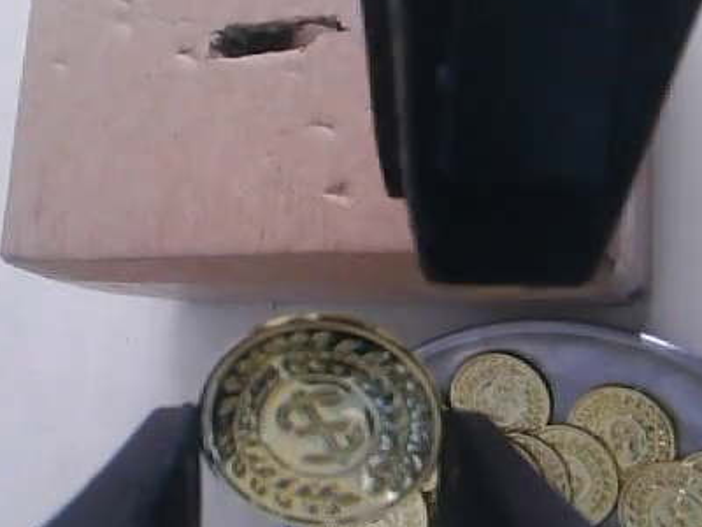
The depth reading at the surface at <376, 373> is 12 centimetres.
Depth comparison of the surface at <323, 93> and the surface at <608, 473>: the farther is the surface at <608, 473>.
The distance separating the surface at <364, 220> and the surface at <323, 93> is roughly 4 centimetres.
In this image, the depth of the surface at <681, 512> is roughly 27 centimetres.
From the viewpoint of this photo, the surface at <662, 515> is 28 centimetres away.
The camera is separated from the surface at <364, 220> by 23 centimetres.
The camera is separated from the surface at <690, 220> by 29 centimetres.
